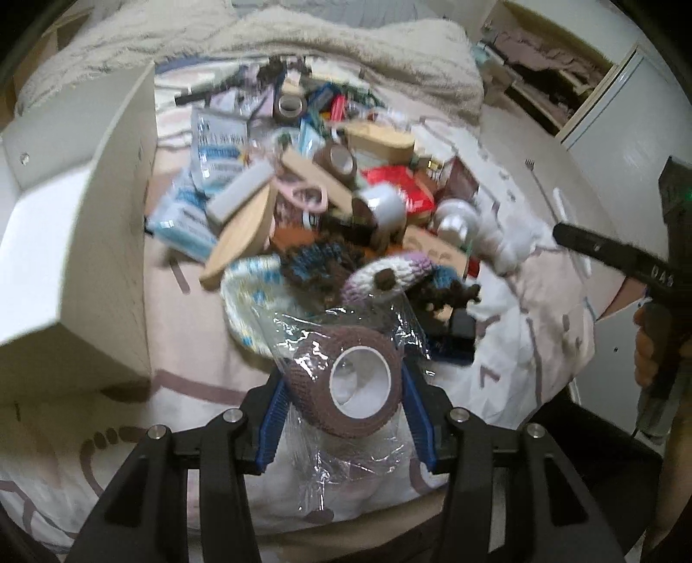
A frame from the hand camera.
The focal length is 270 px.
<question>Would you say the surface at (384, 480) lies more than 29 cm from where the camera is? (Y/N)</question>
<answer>N</answer>
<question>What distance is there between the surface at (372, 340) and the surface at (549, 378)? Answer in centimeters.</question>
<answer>Approx. 28.7 cm</answer>
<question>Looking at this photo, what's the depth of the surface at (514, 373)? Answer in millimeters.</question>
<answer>Approx. 212 mm</answer>
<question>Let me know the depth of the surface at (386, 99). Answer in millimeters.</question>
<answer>Approx. 381 mm</answer>
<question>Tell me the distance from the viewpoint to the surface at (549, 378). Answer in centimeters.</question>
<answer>Approx. 24.1 cm</answer>
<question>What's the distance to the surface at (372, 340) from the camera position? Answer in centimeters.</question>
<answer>Approx. 10.7 cm</answer>
